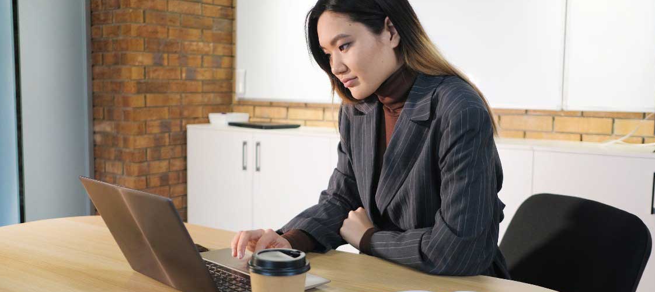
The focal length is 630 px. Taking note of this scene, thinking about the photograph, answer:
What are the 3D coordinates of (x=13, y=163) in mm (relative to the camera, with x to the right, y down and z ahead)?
(-1858, 105, 3717)

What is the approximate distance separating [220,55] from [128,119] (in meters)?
0.85

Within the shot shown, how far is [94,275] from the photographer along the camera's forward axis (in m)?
1.32

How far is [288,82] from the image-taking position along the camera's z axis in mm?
4071

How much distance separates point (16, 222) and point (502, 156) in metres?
2.77

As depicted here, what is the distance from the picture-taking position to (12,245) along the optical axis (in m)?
1.55

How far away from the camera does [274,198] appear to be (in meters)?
3.83

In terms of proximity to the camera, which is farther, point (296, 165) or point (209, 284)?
point (296, 165)

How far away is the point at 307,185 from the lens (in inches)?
145

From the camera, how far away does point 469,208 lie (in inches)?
54.6

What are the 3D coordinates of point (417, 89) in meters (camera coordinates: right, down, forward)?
(0.23, -0.15, 1.63)

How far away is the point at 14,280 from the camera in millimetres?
1272

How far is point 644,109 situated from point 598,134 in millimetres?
320

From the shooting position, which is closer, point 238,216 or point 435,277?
point 435,277

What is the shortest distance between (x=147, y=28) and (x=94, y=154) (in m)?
0.91

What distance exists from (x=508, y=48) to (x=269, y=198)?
5.38 ft

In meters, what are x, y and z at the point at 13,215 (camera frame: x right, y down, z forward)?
(-1.87, 0.41, 3.73)

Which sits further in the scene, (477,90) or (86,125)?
(86,125)

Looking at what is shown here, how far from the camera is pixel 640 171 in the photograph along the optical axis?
106 inches

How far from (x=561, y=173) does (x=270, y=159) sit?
5.60 ft

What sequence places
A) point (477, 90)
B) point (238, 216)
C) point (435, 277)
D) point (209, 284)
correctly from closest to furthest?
point (209, 284) → point (435, 277) → point (477, 90) → point (238, 216)

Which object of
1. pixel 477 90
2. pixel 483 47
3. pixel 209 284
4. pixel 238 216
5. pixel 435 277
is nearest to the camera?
pixel 209 284

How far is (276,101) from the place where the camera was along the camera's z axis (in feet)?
14.4
